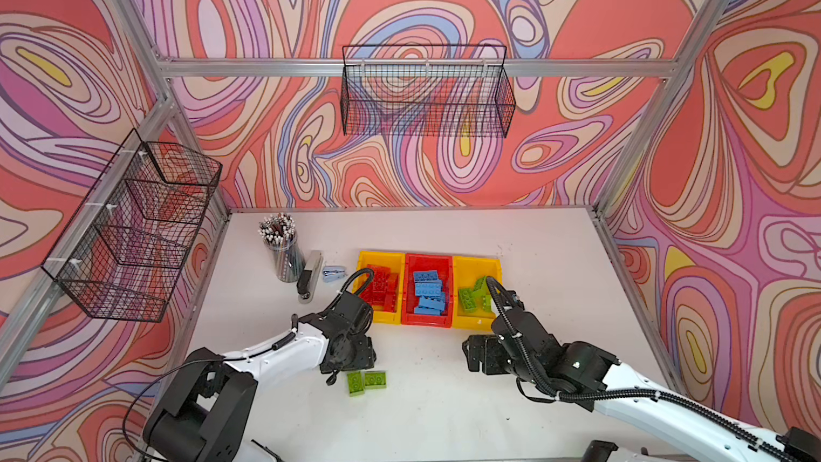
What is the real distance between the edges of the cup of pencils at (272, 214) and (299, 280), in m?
0.191
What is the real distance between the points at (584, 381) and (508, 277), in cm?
57.4
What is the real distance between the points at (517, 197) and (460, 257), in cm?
38.6
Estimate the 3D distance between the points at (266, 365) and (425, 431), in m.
0.453
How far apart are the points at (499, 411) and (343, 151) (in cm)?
78.4
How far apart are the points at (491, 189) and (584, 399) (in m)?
0.798
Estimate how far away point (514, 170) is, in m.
1.197
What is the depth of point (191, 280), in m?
1.094
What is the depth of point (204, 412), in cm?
47.1
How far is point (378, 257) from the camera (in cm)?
103.6
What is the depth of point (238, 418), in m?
0.453
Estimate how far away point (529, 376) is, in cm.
61.5
